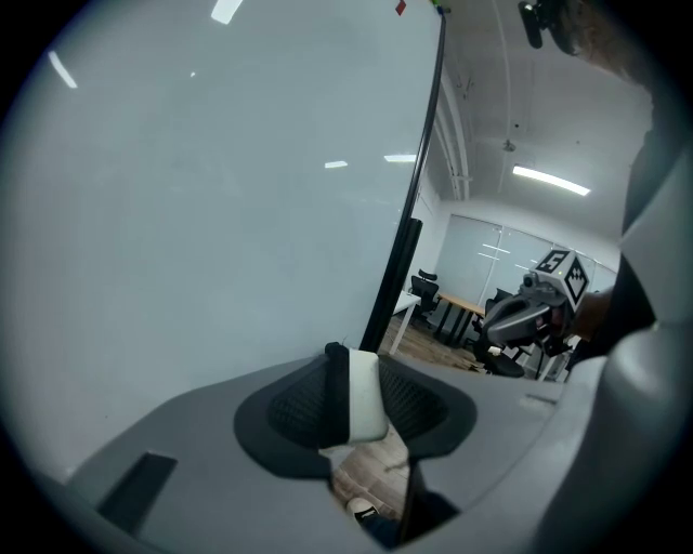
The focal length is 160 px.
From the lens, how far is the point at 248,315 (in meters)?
0.077

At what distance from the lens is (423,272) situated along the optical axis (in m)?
2.806

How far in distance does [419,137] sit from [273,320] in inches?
9.30

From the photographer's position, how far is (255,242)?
69 millimetres

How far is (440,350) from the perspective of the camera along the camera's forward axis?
7.228 feet

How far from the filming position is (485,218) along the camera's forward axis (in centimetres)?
255.6

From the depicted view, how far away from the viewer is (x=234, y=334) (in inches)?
2.89

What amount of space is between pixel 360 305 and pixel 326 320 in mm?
47

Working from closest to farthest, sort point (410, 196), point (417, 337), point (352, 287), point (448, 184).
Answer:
point (352, 287) → point (410, 196) → point (417, 337) → point (448, 184)

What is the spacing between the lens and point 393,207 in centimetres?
15.4

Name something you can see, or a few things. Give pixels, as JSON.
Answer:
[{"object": "eraser", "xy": [367, 404]}]

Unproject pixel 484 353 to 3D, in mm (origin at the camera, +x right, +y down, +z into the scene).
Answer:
(1442, 828, 1354)

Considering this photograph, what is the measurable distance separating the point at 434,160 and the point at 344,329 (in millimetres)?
3309

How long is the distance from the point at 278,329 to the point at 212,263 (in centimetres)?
5.7

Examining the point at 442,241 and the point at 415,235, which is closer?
the point at 415,235

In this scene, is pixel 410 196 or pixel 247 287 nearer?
pixel 247 287

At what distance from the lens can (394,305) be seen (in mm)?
212

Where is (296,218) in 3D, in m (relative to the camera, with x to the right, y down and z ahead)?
(-0.028, -0.031, 0.081)
